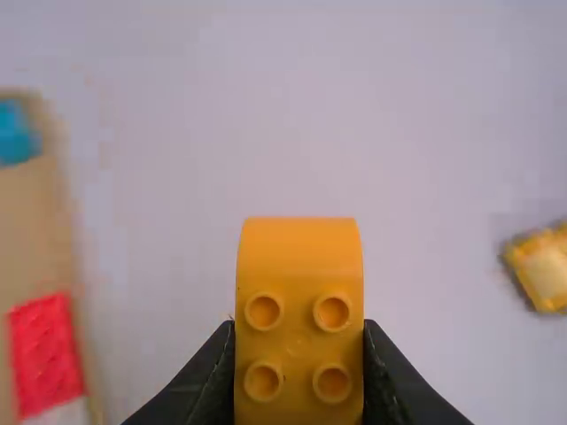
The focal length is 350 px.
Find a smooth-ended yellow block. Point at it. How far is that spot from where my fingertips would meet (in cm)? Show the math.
Where the fingertips would meet: pixel (292, 341), depth ≈ 9.5 cm
Smooth-ended yellow block: pixel (299, 314), depth ≈ 8.3 cm
Forward = object depth − fingertip depth = 8.3 − 9.5 = -1.2 cm
Right of the fingertips ≈ 0.2 cm
Down from the fingertips ≈ -1.1 cm
Total distance = √(forward² + right² + down²) = √((-1.2)² + 0.2² + (-1.1)²) = 1.6 cm
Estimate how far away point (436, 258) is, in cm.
27.8
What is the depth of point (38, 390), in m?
0.20
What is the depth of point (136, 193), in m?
0.26
